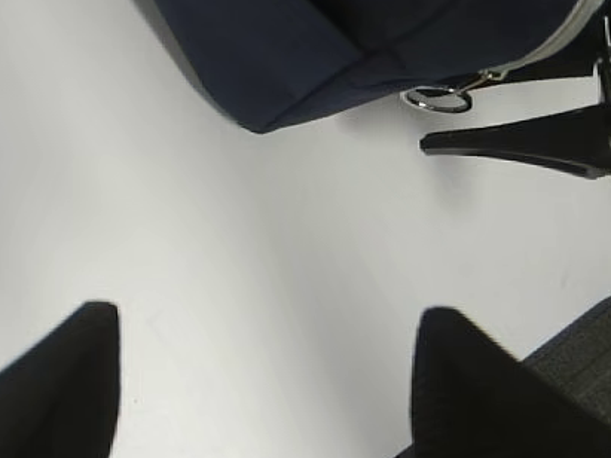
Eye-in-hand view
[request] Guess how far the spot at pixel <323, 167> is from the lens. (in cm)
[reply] 34.6 centimetres
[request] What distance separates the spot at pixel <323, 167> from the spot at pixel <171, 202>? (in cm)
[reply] 7.5 centimetres
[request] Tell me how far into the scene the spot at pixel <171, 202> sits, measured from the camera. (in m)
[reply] 0.320 metres
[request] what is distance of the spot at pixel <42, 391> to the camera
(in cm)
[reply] 8.6 centimetres
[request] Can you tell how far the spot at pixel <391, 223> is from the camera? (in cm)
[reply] 35.9 centimetres
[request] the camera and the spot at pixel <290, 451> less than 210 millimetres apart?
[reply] No
